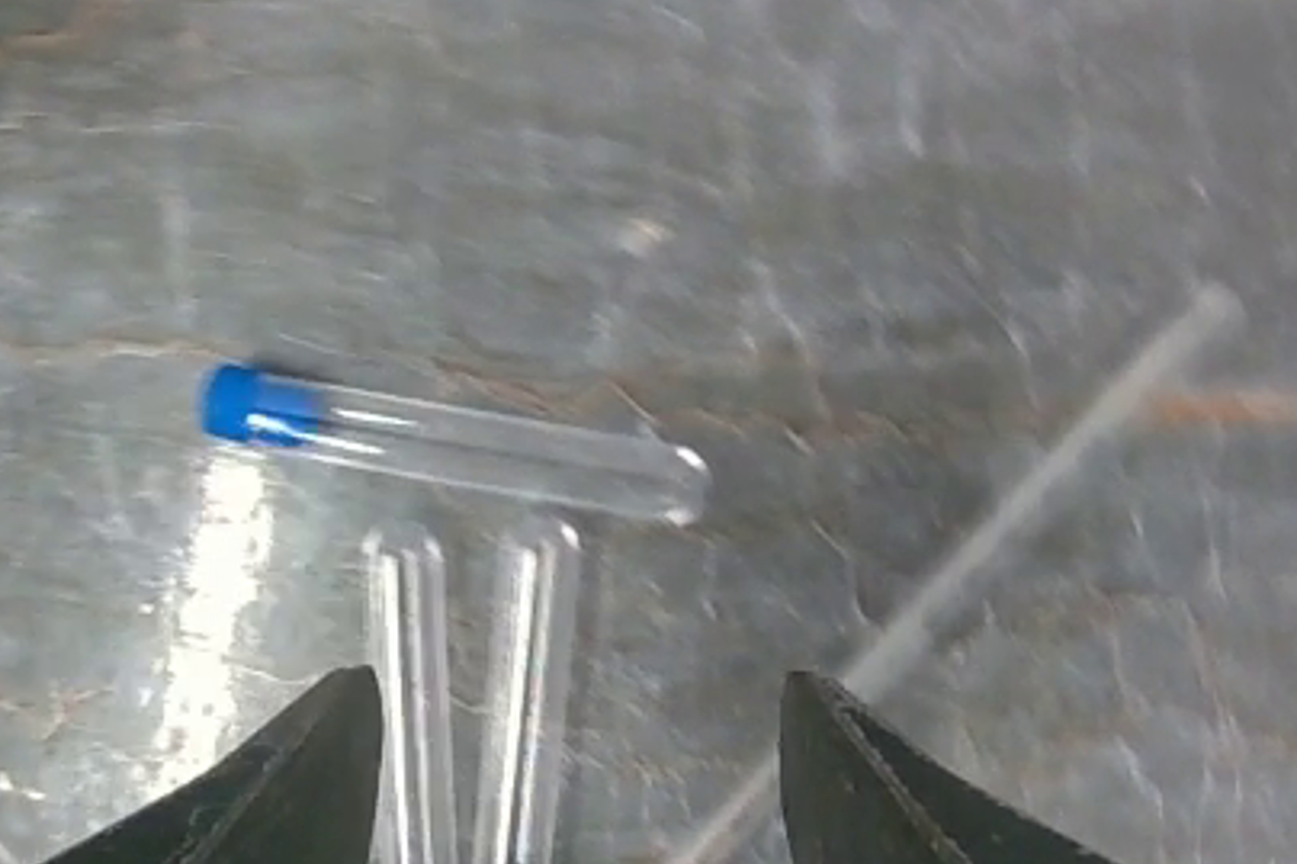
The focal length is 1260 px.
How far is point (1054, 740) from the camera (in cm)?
21.0
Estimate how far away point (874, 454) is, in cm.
20.8
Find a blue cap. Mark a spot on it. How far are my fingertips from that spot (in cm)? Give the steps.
Where the fingertips would meet: pixel (578, 702), depth ≈ 14.9 cm
Blue cap: pixel (248, 403), depth ≈ 20.7 cm
Forward = object depth − fingertip depth = 20.7 − 14.9 = 5.8 cm
Right of the fingertips ≈ -5.5 cm
Down from the fingertips ≈ -4.1 cm
Total distance = √(forward² + right² + down²) = √(5.8² + (-5.5)² + (-4.1)²) = 9.0 cm
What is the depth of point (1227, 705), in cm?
20.7
